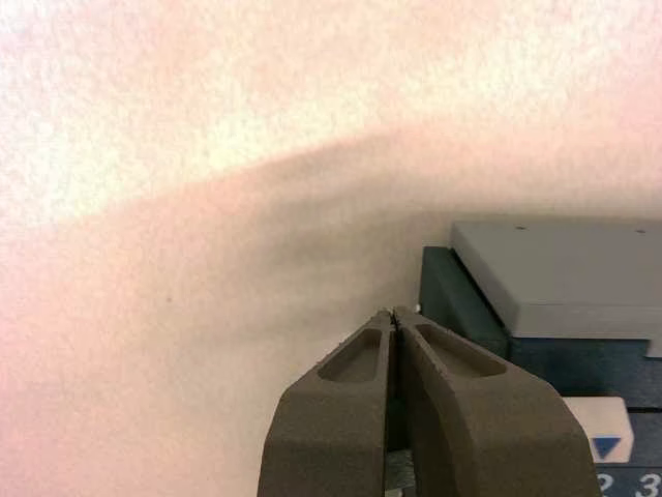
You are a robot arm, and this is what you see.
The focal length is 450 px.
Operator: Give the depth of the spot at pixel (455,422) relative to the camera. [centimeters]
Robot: 7.6 cm
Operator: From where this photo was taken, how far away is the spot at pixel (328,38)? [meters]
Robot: 0.173 m
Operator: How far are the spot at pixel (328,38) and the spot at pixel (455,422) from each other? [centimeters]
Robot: 14.9 cm
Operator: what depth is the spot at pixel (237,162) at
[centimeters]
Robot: 18.9 cm
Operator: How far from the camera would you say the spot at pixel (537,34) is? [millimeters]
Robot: 170 mm
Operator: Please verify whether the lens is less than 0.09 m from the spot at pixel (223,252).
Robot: nope
